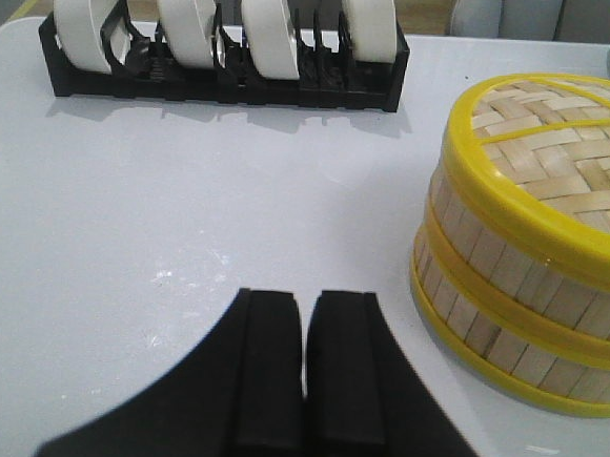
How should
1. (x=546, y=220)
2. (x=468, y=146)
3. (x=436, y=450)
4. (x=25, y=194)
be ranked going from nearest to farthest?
(x=436, y=450)
(x=546, y=220)
(x=468, y=146)
(x=25, y=194)

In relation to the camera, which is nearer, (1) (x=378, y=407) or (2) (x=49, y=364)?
(1) (x=378, y=407)

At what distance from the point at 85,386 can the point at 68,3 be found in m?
0.407

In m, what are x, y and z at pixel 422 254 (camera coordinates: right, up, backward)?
(0.091, -0.020, -0.403)

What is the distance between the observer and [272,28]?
1.815 feet

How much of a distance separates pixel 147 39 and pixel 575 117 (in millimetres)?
525

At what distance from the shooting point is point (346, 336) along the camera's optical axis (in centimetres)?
9.7

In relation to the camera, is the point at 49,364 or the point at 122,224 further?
the point at 122,224

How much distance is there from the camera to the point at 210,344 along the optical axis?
91 mm

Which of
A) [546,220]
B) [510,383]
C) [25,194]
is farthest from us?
[25,194]

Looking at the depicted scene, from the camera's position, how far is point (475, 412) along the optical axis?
35.1cm

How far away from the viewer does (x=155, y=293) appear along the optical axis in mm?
402

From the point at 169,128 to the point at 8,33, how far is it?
32.6cm

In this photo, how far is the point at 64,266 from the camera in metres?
0.414

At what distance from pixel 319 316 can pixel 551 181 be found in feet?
0.792

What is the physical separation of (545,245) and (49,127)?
49.7 cm

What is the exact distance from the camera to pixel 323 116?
1.999 ft

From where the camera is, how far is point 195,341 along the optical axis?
1.227ft

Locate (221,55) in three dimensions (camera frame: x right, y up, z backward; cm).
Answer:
(-10.1, 20.9, -61.6)

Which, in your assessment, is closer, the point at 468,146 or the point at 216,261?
the point at 468,146

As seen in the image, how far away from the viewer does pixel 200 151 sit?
1.772 ft

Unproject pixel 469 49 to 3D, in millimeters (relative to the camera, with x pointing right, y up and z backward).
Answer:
(249, 271, -777)

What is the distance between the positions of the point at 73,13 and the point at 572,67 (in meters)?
0.673
